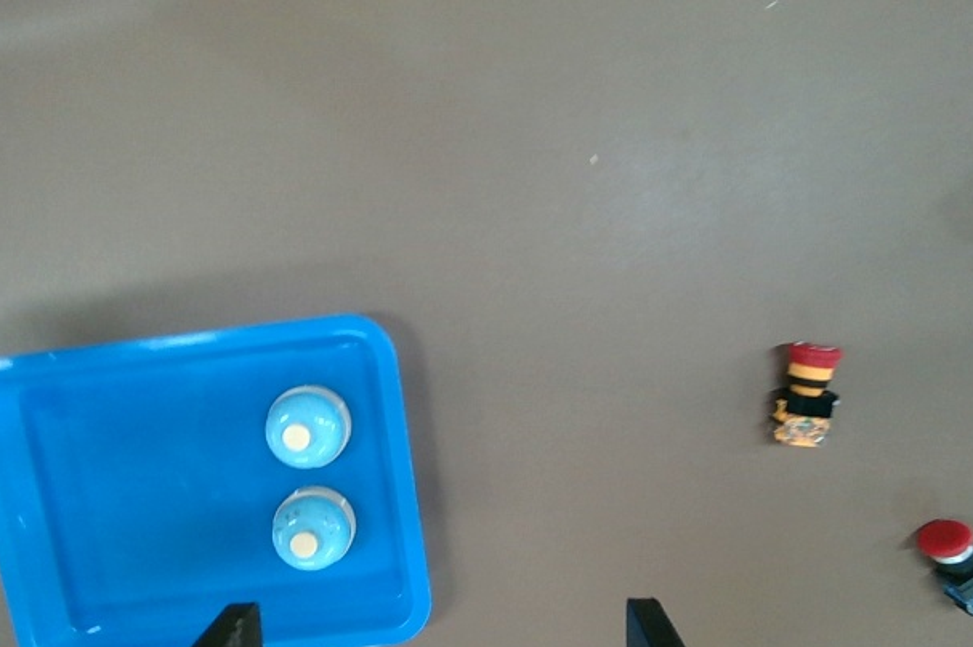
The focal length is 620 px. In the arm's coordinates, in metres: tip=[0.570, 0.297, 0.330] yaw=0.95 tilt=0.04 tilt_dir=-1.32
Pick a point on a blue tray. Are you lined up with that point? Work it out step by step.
Blue tray: at (133, 484)
Where the gripper would land: (476, 401)
Offset right in the image ≈ -0.278 m
Offset up in the image ≈ -0.063 m
Image right, in the arm's axes = (cos(yaw), sin(yaw)) = (cos(0.95), sin(0.95)) = (0.582, 0.813)
Image up, in the arm's axes = (-sin(yaw), cos(yaw)) = (-0.813, 0.582)
Move = offset right × image right + offset up × image up = -0.278 × (0.582, 0.813) + (-0.063) × (-0.813, 0.582) = (-0.111, -0.263) m
Target = tip + move = (0.570, 0.297) + (-0.111, -0.263) = (0.459, 0.034) m
Length of the move = √((-0.111)² + (-0.263)²) = 0.285 m
Lined up (within 0.02 m)? 0.285 ≥ 0.02, so no
